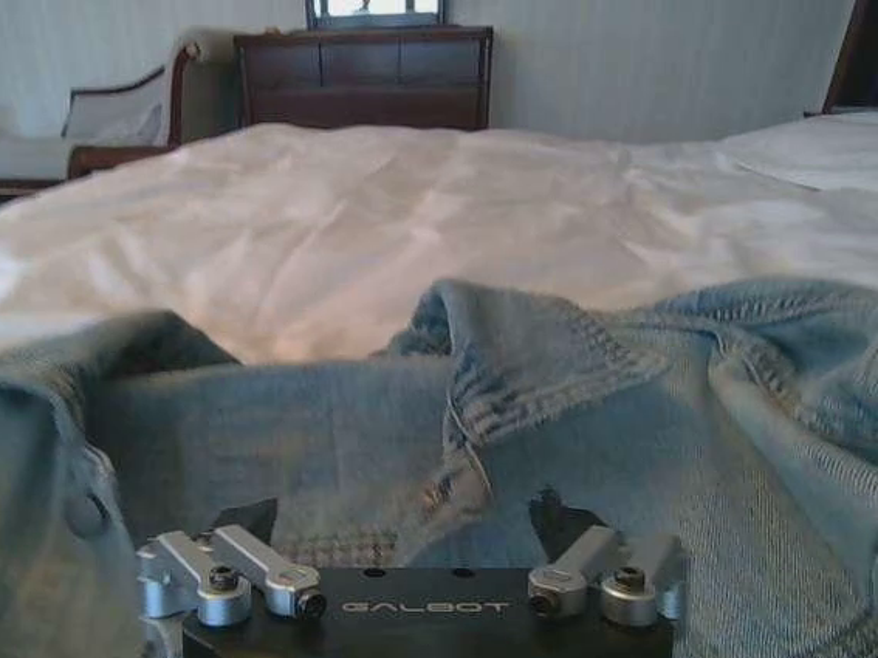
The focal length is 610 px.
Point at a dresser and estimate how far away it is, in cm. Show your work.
Location: (421, 78)
Opposite edges: (242, 78), (488, 78)
Apparent size = 488 - 242 = 246 px
Real size: about 112.9 cm
Distance from the camera = focal length * real size / apparent size = 610 * 112.9 / 246 = 280.0 cm
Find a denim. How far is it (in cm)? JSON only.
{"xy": [708, 417], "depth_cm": 23.7}
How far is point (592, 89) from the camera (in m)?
3.00
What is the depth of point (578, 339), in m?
0.27
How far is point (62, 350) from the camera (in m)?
0.24
